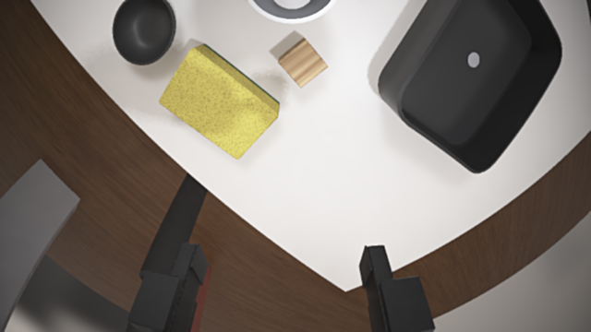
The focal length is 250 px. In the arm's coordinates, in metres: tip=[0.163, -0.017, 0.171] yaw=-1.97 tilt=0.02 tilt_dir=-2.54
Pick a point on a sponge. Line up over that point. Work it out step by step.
Sponge: pixel (219, 100)
Where the gripper would land: (286, 122)
Error right in the picture ≈ -0.065 m
Error up in the picture ≈ 0.043 m
Picture right, in the arm's axes = (cos(yaw), sin(yaw)) = (cos(-1.97), sin(-1.97)) = (-0.389, -0.921)
Picture up, in the arm's axes = (-sin(yaw), cos(yaw)) = (0.921, -0.389)
Move = error right × picture right + error up × picture up = -0.065 × (-0.389, -0.921) + 0.043 × (0.921, -0.389) = (0.065, 0.043) m
New position = tip + move = (0.163, -0.017) + (0.065, 0.043) = (0.228, 0.026) m
Distance to move = √(0.065² + 0.043²) = 0.078 m
Lined up before moving (within 0.02 m)? 0.078 ≥ 0.02, so no
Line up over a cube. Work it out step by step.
Cube: pixel (302, 63)
Where the gripper would land: (286, 122)
Error right in the picture ≈ 0.018 m
Error up in the picture ≈ 0.077 m
Picture right, in the arm's axes = (cos(yaw), sin(yaw)) = (cos(-1.97), sin(-1.97)) = (-0.389, -0.921)
Picture up, in the arm's axes = (-sin(yaw), cos(yaw)) = (0.921, -0.389)
Move = error right × picture right + error up × picture up = 0.018 × (-0.389, -0.921) + 0.077 × (0.921, -0.389) = (0.064, -0.047) m
New position = tip + move = (0.163, -0.017) + (0.064, -0.047) = (0.227, -0.064) m
Distance to move = √(0.064² + (-0.047)²) = 0.079 m
Lined up before moving (within 0.02 m)? 0.079 ≥ 0.02, so no
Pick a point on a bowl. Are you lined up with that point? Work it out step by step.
Bowl: pixel (144, 30)
Where the gripper would land: (286, 122)
Error right in the picture ≈ -0.157 m
Error up in the picture ≈ 0.128 m
Picture right, in the arm's axes = (cos(yaw), sin(yaw)) = (cos(-1.97), sin(-1.97)) = (-0.389, -0.921)
Picture up, in the arm's axes = (-sin(yaw), cos(yaw)) = (0.921, -0.389)
Move = error right × picture right + error up × picture up = -0.157 × (-0.389, -0.921) + 0.128 × (0.921, -0.389) = (0.179, 0.095) m
New position = tip + move = (0.163, -0.017) + (0.179, 0.095) = (0.342, 0.078) m
Distance to move = √(0.179² + 0.095²) = 0.203 m
Lined up (within 0.02 m)? 0.203 ≥ 0.02, so no
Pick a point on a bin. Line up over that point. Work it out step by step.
Bin: pixel (464, 90)
Where the gripper would land: (286, 122)
Error right in the picture ≈ 0.228 m
Error up in the picture ≈ 0.051 m
Picture right, in the arm's axes = (cos(yaw), sin(yaw)) = (cos(-1.97), sin(-1.97)) = (-0.389, -0.921)
Picture up, in the arm's axes = (-sin(yaw), cos(yaw)) = (0.921, -0.389)
Move = error right × picture right + error up × picture up = 0.228 × (-0.389, -0.921) + 0.051 × (0.921, -0.389) = (-0.042, -0.230) m
New position = tip + move = (0.163, -0.017) + (-0.042, -0.230) = (0.121, -0.247) m
Distance to move = √((-0.042)² + (-0.230)²) = 0.234 m
Lined up before moving (within 0.02 m)? 0.234 ≥ 0.02, so no
